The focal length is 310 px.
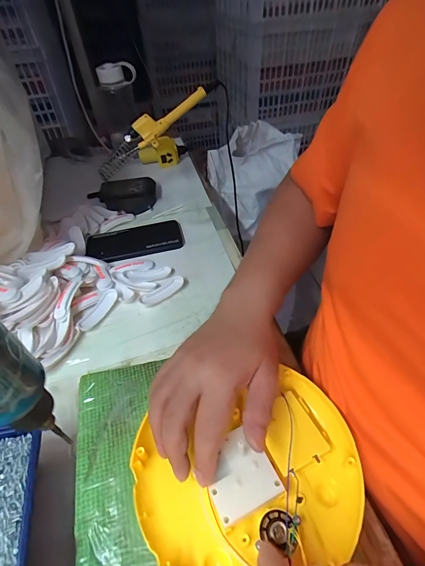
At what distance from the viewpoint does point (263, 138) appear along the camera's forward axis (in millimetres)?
895

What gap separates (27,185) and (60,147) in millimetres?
469

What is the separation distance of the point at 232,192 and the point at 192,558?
70.2 cm

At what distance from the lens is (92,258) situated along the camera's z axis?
485 mm

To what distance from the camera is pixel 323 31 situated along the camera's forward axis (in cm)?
145.3

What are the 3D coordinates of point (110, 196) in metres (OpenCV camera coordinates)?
(-0.196, -0.167, 0.601)

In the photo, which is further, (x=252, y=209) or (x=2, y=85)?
(x=252, y=209)

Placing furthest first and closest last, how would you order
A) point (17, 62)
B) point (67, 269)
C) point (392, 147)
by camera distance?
point (17, 62) > point (67, 269) > point (392, 147)

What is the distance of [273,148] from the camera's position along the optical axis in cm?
78.2

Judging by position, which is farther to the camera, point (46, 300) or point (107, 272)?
point (107, 272)

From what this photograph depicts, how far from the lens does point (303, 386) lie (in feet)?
0.993

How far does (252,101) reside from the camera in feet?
5.353

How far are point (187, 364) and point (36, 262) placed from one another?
32.0cm

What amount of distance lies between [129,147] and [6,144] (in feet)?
0.736

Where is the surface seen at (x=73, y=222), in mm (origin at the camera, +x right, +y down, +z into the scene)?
(-262, -114, 591)

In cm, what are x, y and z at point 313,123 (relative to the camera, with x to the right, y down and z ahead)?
(57.4, -90.2, 177.1)

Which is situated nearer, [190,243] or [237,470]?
[237,470]

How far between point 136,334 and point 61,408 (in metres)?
0.118

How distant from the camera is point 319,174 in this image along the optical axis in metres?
0.347

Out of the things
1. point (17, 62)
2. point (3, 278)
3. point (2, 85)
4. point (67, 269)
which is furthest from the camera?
point (17, 62)

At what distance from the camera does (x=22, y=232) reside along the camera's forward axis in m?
0.446

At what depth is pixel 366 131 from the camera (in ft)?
0.762

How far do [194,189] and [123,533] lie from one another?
55.8 centimetres
